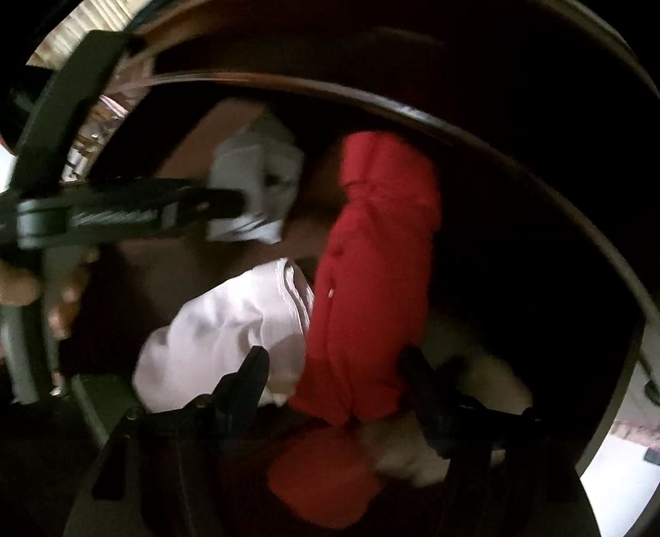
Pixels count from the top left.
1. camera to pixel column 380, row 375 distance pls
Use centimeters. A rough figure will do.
11
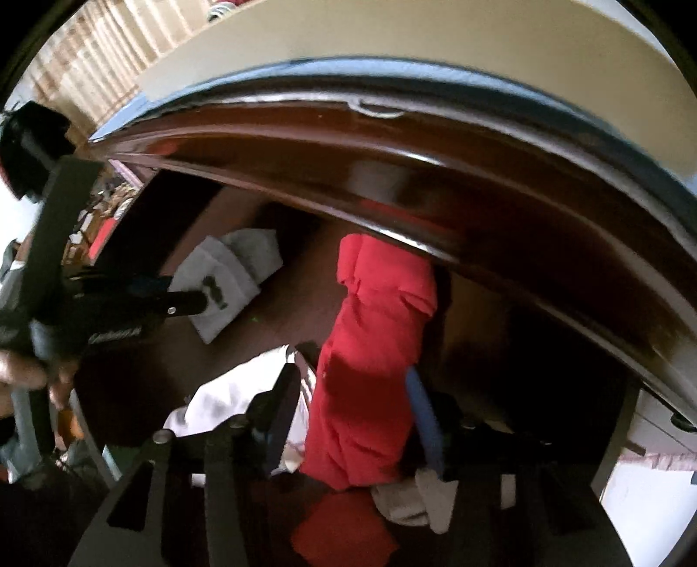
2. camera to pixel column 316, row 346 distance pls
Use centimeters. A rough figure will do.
18
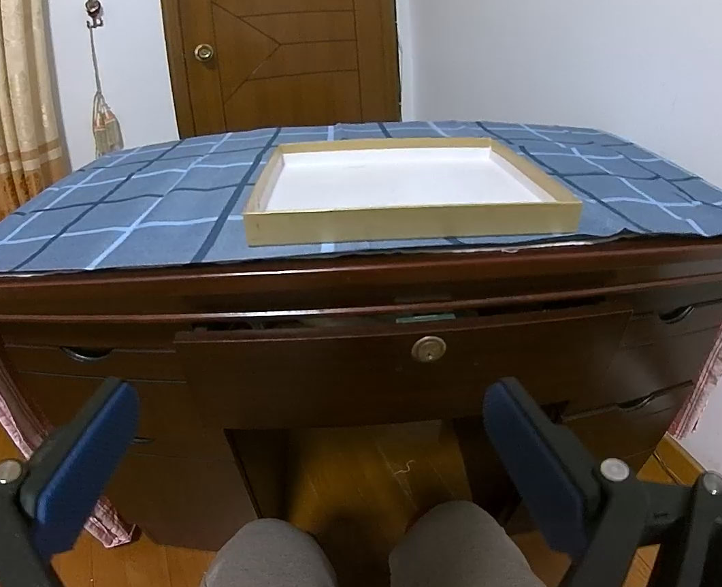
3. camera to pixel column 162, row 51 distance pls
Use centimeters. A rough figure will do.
120
